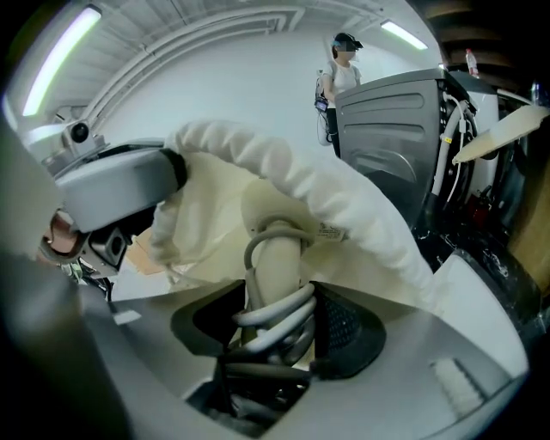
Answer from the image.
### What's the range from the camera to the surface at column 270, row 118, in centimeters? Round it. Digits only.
143

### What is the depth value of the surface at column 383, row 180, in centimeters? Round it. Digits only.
27

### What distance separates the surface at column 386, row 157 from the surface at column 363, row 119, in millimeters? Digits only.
183

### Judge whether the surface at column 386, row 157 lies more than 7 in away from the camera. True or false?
true

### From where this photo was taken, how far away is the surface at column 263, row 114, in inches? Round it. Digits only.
55

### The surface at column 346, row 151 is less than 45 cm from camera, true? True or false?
false

